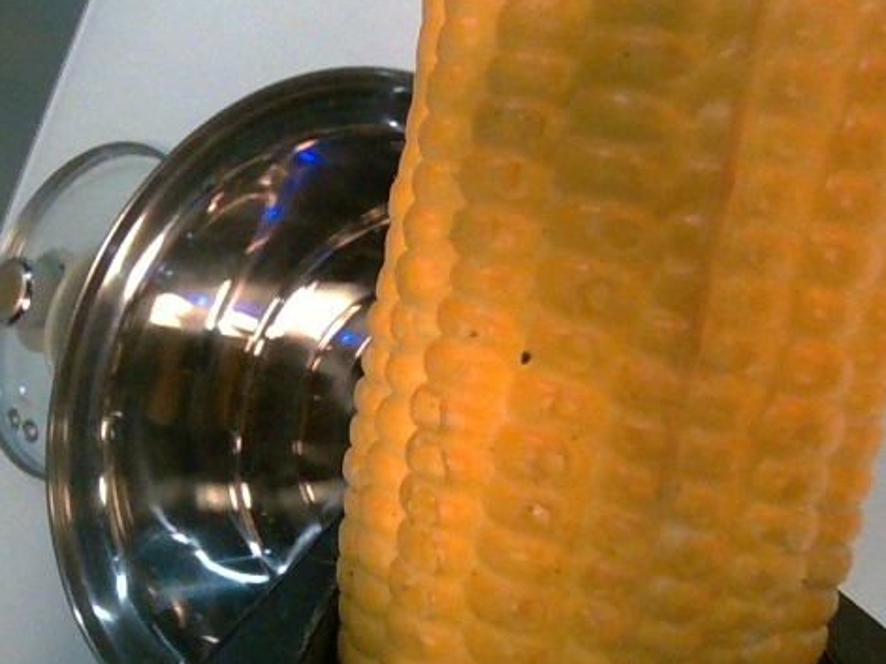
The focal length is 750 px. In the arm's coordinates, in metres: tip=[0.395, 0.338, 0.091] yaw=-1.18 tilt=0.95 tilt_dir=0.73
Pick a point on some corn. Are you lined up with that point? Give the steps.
Corn: pixel (632, 371)
Going straight down, the gripper lands at: (538, 526)
Offset right in the picture ≈ 0.023 m
Offset up in the picture ≈ 0.006 m
Picture right, in the arm's axes = (cos(yaw), sin(yaw)) = (cos(-1.18), sin(-1.18)) = (0.381, -0.925)
Picture up, in the arm's axes = (-sin(yaw), cos(yaw)) = (0.925, 0.381)
Move = offset right × picture right + offset up × picture up = 0.023 × (0.381, -0.925) + 0.006 × (0.925, 0.381) = (0.014, -0.019) m
Goal = tip + move = (0.395, 0.338) + (0.014, -0.019) = (0.409, 0.319) m
Length of the move = √(0.014² + (-0.019)²) = 0.024 m
Lined up (within 0.02 m)? 0.024 ≥ 0.02, so no
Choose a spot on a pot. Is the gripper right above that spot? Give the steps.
Pot: pixel (200, 405)
Going straight down, the gripper lands at: (538, 526)
Offset right in the picture ≈ -0.227 m
Offset up in the picture ≈ 0.085 m
Picture right, in the arm's axes = (cos(yaw), sin(yaw)) = (cos(-1.18), sin(-1.18)) = (0.381, -0.925)
Picture up, in the arm's axes = (-sin(yaw), cos(yaw)) = (0.925, 0.381)
Move = offset right × picture right + offset up × picture up = -0.227 × (0.381, -0.925) + 0.085 × (0.925, 0.381) = (-0.008, 0.242) m
Goal = tip + move = (0.395, 0.338) + (-0.008, 0.242) = (0.387, 0.580) m
Length of the move = √((-0.008)² + 0.242²) = 0.242 m
Lined up (within 0.02 m)? 0.242 ≥ 0.02, so no
